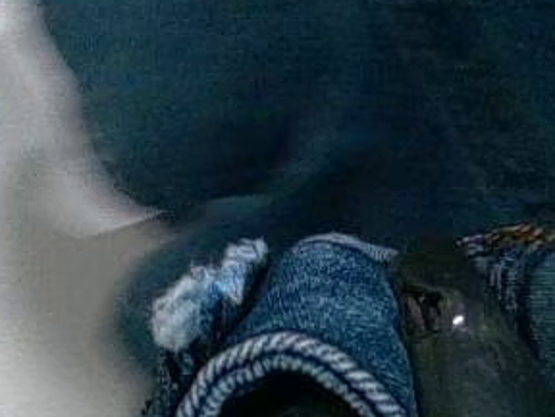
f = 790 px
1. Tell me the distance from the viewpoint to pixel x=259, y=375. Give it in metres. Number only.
0.063
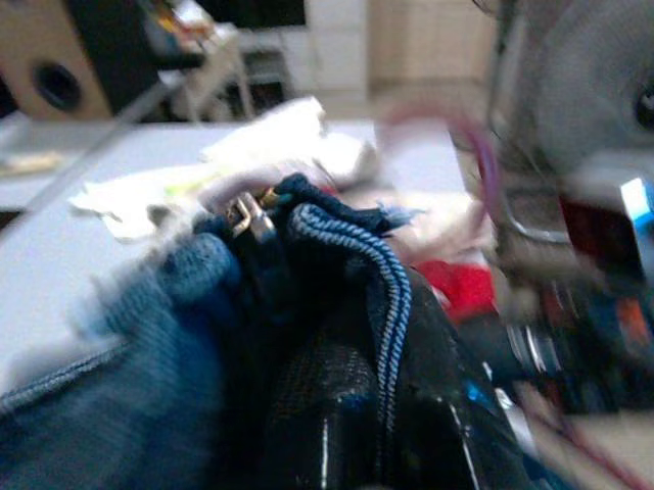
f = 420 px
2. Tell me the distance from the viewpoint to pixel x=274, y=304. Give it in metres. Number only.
0.077
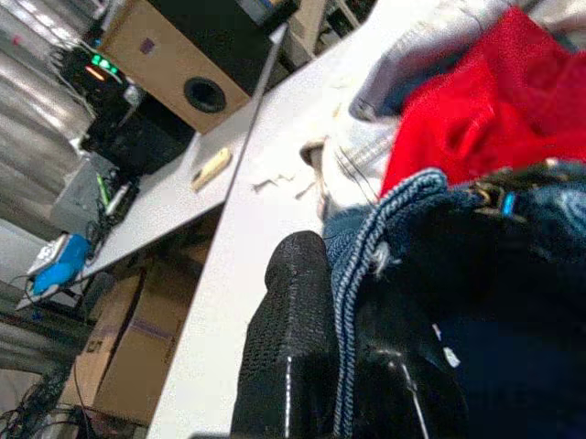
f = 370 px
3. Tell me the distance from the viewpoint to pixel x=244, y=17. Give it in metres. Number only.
0.937
